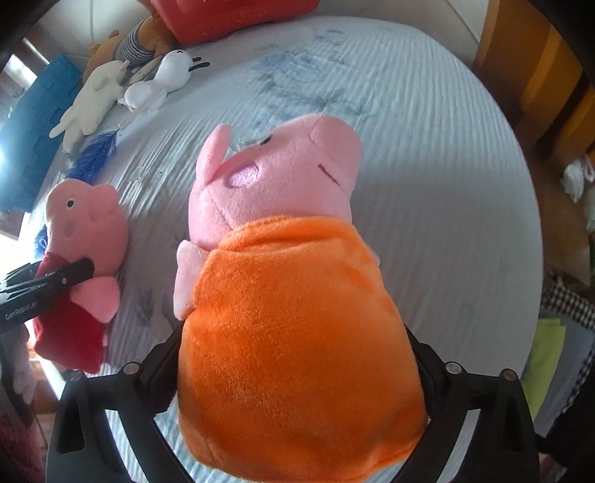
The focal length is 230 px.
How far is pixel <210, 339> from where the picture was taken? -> From the lens, pixel <210, 339> is about 0.073 metres away.
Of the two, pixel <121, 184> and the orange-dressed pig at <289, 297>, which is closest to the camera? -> In the depth comparison of pixel <121, 184> and the orange-dressed pig at <289, 297>, the closer one is the orange-dressed pig at <289, 297>.
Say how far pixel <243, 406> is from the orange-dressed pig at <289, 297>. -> Going straight from pixel <243, 406> to the orange-dressed pig at <289, 297> covers 0.040 metres.
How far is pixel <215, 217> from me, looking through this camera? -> The depth of pixel <215, 217> is 0.105 metres.
